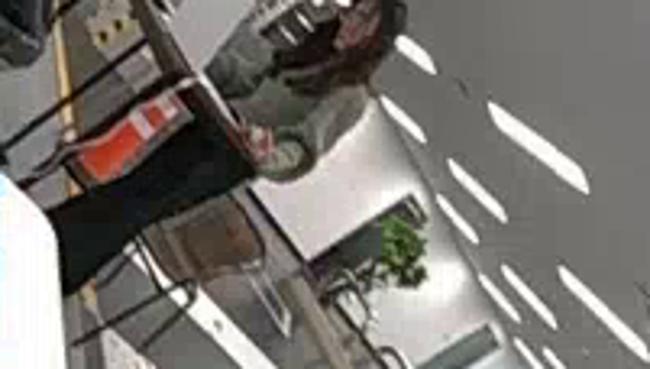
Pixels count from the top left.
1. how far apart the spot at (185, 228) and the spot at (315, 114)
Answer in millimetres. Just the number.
783
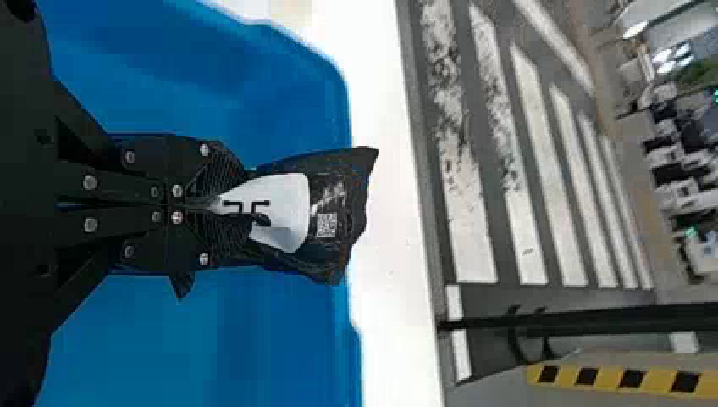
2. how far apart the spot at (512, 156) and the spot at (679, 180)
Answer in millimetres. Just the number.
5480
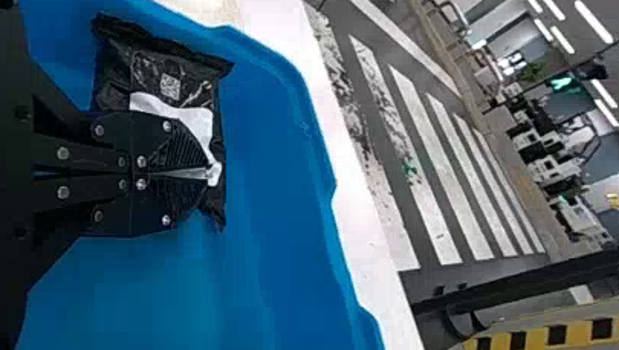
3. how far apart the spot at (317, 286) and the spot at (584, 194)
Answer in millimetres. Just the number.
8167
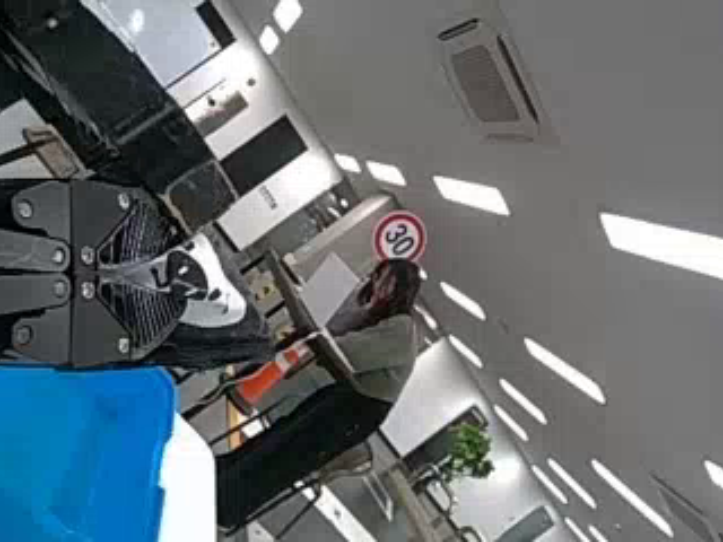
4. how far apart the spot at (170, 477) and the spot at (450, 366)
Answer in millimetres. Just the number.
7148
